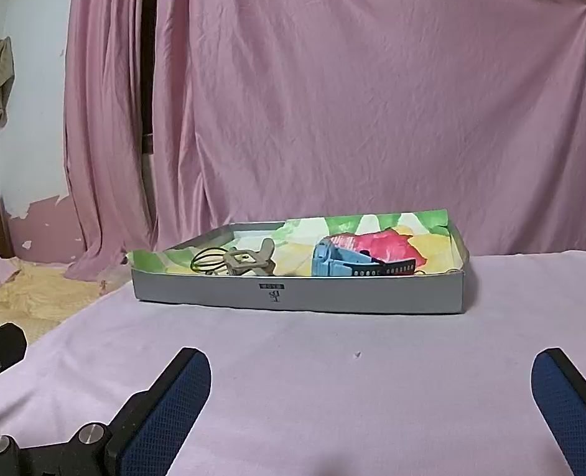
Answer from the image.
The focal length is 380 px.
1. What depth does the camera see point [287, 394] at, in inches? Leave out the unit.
8.5
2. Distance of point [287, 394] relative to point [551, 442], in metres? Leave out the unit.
0.150
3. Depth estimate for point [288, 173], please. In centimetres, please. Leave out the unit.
118.1
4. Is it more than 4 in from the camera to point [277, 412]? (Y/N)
Y
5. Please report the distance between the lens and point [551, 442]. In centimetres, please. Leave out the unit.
13.2
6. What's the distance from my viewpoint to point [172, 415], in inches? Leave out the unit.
3.5
